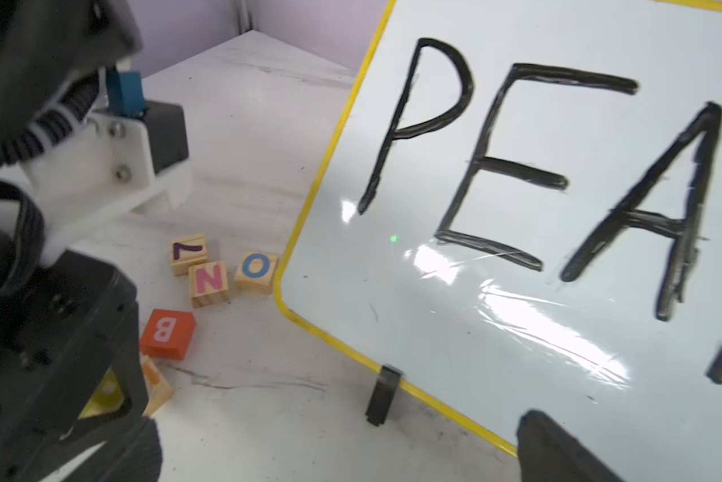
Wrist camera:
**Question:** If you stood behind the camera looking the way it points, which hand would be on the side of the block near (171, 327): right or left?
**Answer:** left

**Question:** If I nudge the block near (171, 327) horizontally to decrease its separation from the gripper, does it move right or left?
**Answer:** right

